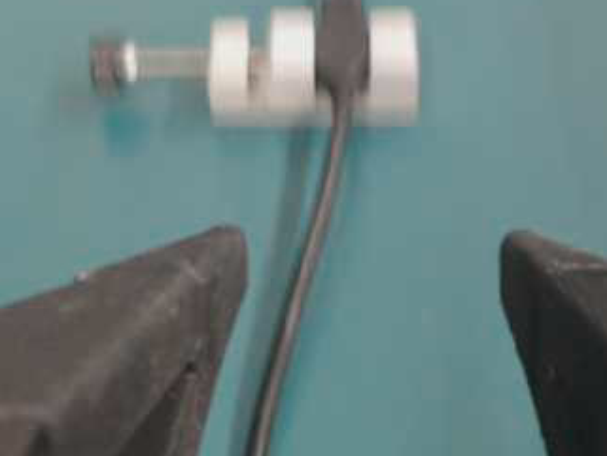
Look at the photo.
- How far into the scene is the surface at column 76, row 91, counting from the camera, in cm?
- ~35.2 centimetres.
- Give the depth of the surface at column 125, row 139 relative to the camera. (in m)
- ~0.339 metres.
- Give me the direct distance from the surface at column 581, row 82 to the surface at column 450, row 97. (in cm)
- ~4.0 centimetres.
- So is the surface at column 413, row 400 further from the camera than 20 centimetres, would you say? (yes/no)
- Yes.
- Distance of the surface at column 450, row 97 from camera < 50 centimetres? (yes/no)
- Yes.
